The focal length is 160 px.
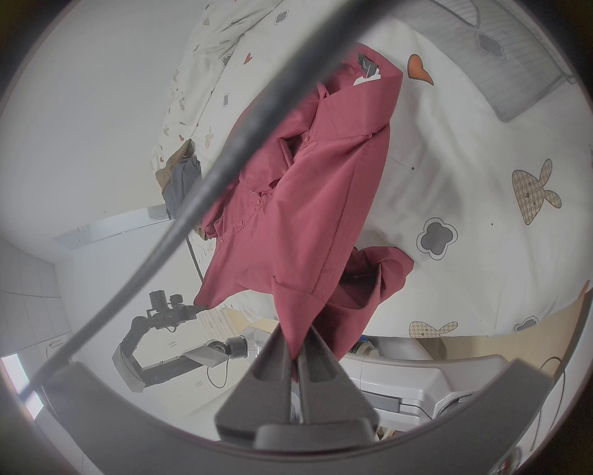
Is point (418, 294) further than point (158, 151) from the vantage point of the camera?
No

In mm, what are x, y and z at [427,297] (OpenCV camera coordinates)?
(186, 83, 178)

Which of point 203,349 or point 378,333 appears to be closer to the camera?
point 378,333

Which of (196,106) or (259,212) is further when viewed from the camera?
(196,106)

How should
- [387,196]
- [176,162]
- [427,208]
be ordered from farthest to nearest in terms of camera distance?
1. [176,162]
2. [387,196]
3. [427,208]

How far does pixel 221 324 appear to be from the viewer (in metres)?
2.423

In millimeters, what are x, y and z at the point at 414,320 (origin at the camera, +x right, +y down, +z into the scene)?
(187, 129, 198)

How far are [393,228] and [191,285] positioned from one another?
3542mm

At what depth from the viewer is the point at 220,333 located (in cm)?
234.0

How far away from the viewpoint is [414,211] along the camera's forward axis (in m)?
0.165

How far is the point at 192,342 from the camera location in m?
2.010

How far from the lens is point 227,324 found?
247.3 centimetres

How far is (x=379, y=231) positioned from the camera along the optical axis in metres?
0.206

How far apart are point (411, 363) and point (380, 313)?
0.322 ft

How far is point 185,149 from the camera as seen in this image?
608mm

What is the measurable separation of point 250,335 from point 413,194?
2.113 ft

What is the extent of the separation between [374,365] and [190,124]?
1.050m

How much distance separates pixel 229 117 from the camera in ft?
1.246

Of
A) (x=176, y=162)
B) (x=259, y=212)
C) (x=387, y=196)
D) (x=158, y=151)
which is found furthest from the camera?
(x=158, y=151)

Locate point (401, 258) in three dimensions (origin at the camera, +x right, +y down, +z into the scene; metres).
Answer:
(0.131, 0.026, 0.175)

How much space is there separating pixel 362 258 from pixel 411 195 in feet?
0.326

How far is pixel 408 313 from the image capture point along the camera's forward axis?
0.666ft

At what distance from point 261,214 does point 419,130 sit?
0.312 m
